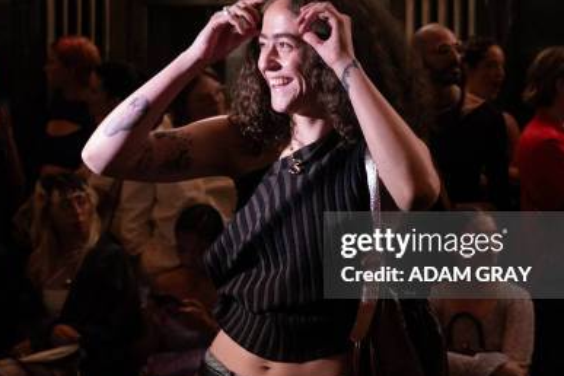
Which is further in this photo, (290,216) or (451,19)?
(451,19)

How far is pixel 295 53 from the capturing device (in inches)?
63.2

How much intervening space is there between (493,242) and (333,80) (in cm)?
158

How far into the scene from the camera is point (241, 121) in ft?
5.62

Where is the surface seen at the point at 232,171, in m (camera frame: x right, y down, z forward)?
(-0.08, -0.03, 1.73)

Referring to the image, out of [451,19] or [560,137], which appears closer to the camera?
[560,137]

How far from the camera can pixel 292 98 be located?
1598mm

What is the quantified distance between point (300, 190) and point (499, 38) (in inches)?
148

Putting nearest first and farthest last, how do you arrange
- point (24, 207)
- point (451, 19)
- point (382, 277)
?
point (382, 277) < point (24, 207) < point (451, 19)

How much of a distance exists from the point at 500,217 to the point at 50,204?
1464 mm

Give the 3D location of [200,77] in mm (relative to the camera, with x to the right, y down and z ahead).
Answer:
(-285, -385, 3860)

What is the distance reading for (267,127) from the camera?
1.69 meters

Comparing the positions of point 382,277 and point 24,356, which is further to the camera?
point 24,356

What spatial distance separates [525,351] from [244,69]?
1472 millimetres

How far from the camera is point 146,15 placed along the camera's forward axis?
6299mm

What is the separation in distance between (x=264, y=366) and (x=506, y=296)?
154cm

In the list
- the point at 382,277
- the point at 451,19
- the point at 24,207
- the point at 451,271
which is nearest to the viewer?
the point at 382,277

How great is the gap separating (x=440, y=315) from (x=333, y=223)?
1.43 metres

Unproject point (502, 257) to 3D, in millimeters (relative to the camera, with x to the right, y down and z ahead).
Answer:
(615, 193, 3134)

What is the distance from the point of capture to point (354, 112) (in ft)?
5.13

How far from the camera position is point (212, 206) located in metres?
3.47

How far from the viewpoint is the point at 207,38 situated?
1641 mm

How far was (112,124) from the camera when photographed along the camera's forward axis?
167cm
